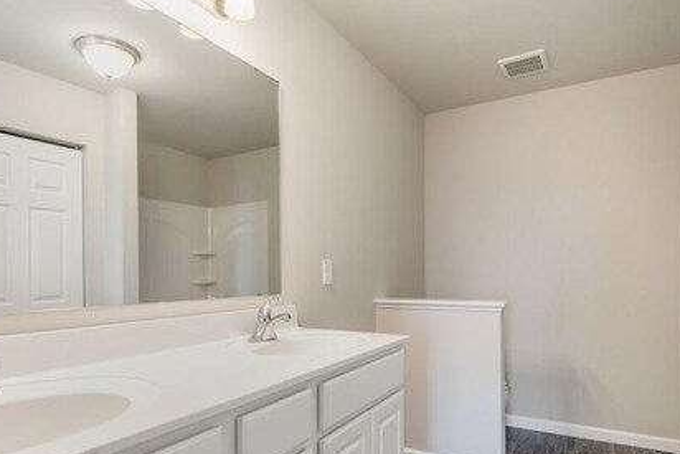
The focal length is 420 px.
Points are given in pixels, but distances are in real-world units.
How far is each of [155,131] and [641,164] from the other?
112 inches

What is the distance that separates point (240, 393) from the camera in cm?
84

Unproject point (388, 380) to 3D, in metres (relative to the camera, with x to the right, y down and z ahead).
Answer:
(0.17, 0.55, 1.44)

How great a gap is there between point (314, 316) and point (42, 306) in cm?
114

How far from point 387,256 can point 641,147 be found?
1.76 metres

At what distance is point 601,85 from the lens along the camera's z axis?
2.89m

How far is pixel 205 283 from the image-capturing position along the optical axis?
1.54m

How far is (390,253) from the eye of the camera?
278 cm

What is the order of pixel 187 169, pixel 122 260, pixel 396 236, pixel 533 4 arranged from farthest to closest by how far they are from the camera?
pixel 396 236 > pixel 533 4 > pixel 187 169 > pixel 122 260

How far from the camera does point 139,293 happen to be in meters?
1.31

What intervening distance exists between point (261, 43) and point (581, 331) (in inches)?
103

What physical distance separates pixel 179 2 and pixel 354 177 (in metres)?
1.17

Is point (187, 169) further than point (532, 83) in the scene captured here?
No

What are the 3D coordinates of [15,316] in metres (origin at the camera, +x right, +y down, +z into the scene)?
(-0.78, 0.22, 1.02)

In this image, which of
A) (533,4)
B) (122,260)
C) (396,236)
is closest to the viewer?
(122,260)

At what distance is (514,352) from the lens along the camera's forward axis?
2968mm

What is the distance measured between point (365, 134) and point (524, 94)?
4.38ft

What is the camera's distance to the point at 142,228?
1368 mm

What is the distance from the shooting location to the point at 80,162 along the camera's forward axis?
122cm

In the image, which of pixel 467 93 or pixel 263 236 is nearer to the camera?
pixel 263 236

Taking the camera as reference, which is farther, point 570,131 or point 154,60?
point 570,131

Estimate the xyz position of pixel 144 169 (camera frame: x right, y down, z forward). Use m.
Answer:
(-0.62, -0.18, 1.40)

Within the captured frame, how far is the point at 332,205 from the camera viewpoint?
2.19m
